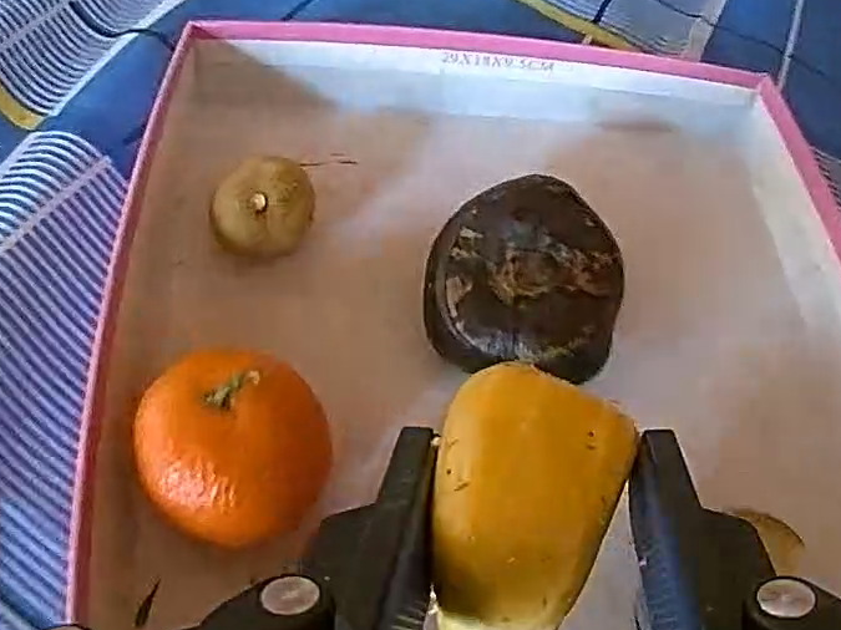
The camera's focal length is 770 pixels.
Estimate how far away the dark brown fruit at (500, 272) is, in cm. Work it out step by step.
Actual size: about 4.6 cm
Endpoints: (426, 265), (624, 286)
Size in pixels = sqrt((624 - 426)^2 + (286 - 265)^2) = 199 px
Depth = focal length * actual size / size in pixels = 770 * 4.6 / 199 = 17.8 cm
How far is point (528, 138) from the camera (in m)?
0.239
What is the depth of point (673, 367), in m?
0.199
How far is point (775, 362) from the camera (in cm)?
20.7
